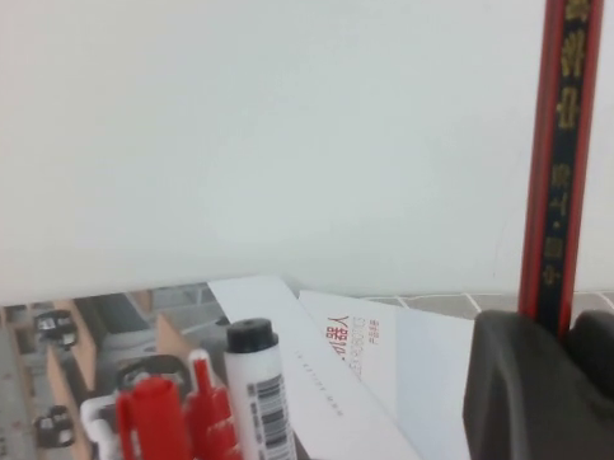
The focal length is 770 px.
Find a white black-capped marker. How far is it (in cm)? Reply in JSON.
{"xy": [261, 399], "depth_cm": 21.4}
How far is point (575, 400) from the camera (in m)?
0.08
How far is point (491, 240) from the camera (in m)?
0.50
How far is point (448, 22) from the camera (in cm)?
42.2
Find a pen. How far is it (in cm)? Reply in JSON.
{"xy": [562, 108], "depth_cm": 10.5}
